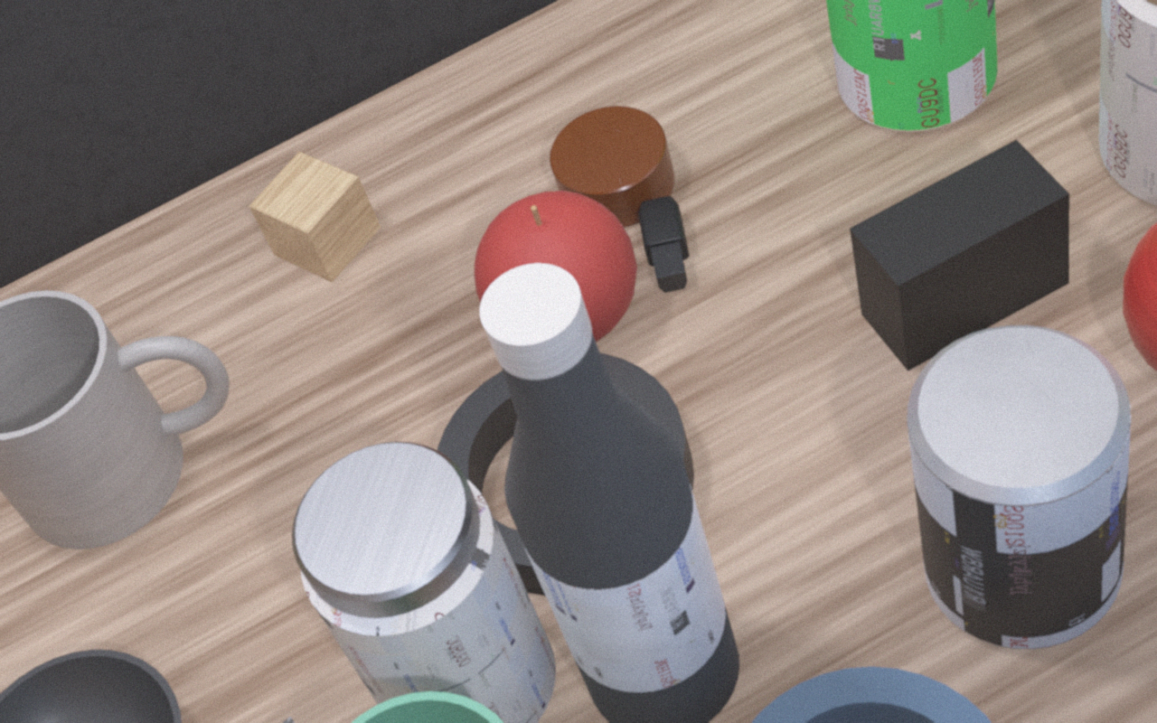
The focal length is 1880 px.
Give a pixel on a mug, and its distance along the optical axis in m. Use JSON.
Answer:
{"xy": [101, 433], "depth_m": 0.775}

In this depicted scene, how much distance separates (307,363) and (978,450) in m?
0.34

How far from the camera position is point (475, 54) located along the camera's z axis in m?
0.96

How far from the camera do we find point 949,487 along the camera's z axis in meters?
0.63

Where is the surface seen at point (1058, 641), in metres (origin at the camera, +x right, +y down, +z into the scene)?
(0.177, 0.103, 0.695)

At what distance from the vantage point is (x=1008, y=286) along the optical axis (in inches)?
30.62

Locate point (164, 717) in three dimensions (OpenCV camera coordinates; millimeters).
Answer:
(-164, 141, 744)

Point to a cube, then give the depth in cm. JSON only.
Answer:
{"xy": [315, 216], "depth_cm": 85.9}

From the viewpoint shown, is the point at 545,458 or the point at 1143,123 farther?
the point at 1143,123

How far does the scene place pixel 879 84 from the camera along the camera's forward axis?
0.84 metres

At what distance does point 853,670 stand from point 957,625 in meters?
0.05

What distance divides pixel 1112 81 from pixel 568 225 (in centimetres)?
23.2

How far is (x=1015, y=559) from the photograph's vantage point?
647 millimetres

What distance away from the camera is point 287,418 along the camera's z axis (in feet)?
2.76

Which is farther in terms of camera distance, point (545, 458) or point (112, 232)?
point (112, 232)

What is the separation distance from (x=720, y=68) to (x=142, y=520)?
348mm

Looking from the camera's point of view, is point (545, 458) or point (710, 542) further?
point (710, 542)

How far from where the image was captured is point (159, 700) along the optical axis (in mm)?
746

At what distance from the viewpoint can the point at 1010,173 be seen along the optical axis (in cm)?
76.4
